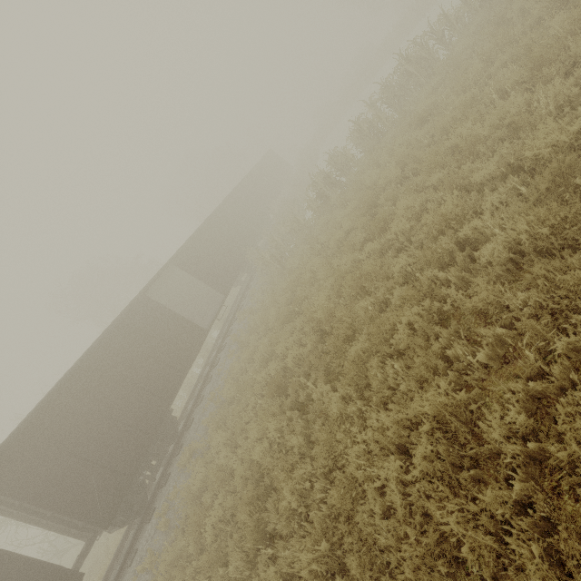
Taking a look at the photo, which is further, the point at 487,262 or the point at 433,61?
the point at 433,61

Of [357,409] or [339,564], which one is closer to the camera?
[339,564]

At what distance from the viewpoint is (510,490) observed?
2426mm

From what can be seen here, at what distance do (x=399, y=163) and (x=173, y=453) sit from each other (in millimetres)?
13105

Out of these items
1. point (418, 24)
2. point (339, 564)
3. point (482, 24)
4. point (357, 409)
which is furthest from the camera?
point (418, 24)

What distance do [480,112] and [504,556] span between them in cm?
818

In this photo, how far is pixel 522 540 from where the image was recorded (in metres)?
2.36

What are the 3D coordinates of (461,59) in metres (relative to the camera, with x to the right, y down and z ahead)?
(5.89, -7.95, 10.00)

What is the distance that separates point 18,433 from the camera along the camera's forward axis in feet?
27.5

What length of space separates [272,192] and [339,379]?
26178 millimetres

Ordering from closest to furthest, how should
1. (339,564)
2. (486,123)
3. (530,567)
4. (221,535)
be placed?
(530,567), (339,564), (486,123), (221,535)

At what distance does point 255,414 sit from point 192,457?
348 centimetres

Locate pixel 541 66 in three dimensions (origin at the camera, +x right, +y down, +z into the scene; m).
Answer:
(4.66, -4.16, 5.39)

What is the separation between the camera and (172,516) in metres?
8.48

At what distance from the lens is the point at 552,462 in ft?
7.93

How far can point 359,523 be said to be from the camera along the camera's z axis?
3.61 metres

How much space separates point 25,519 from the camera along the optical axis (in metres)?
9.08

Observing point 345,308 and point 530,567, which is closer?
point 530,567

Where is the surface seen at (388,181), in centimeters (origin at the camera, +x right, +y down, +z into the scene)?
(310, -348, 923)

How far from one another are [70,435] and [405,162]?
13.5m

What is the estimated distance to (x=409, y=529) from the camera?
2.79 meters

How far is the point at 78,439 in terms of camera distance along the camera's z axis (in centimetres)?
911
